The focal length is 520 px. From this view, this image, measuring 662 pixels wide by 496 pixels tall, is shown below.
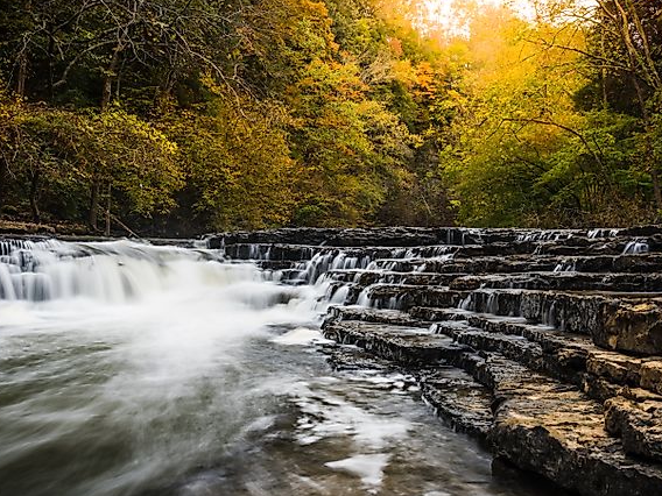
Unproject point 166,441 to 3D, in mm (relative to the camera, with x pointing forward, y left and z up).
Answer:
(3258, 1031, -1216)

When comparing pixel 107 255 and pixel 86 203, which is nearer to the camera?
pixel 107 255

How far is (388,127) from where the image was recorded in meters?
23.3

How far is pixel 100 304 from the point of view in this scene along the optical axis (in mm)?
9619

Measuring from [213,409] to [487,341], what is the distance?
92.0 inches

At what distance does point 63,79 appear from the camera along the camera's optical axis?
597 inches

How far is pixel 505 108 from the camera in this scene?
15.7 m

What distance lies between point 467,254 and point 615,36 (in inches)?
357

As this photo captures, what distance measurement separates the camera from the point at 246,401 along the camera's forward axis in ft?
13.3

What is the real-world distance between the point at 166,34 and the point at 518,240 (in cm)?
966

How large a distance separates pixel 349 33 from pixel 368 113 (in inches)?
250

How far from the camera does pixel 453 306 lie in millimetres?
6266

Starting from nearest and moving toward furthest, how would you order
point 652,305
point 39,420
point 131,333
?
1. point 652,305
2. point 39,420
3. point 131,333

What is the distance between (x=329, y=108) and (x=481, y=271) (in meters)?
14.7

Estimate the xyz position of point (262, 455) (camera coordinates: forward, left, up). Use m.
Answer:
(2.95, 0.39, -1.19)

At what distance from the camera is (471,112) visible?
20131mm

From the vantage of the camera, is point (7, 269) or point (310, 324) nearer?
point (310, 324)

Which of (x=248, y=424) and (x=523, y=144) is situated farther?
(x=523, y=144)

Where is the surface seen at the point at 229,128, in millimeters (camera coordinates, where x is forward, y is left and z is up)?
(16388, 3172, 3724)

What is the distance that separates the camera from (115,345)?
258 inches

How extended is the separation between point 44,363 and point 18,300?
4180 mm

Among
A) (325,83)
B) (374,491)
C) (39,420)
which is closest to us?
(374,491)

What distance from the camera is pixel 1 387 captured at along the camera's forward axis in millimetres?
4533
